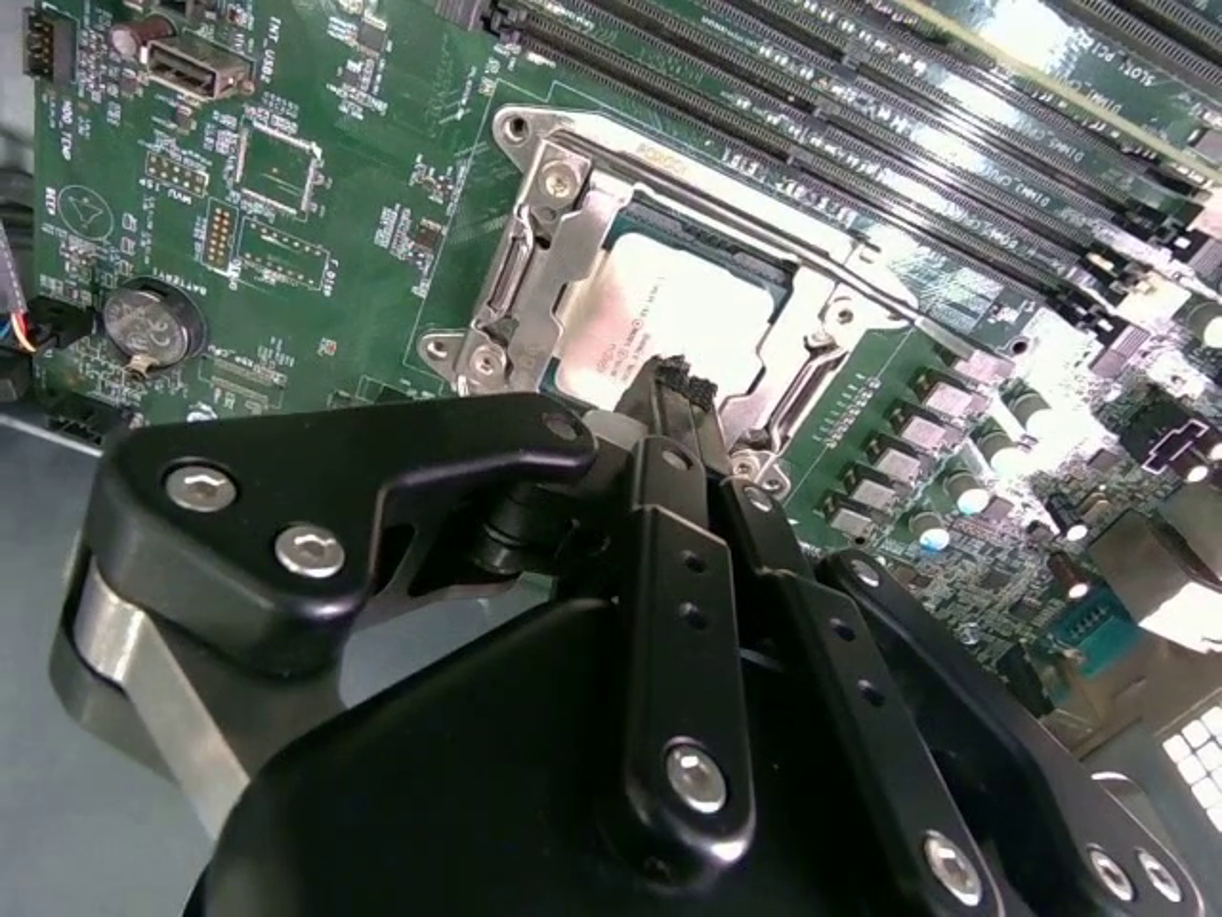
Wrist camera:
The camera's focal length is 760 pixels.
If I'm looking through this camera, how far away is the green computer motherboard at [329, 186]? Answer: 0.166 metres
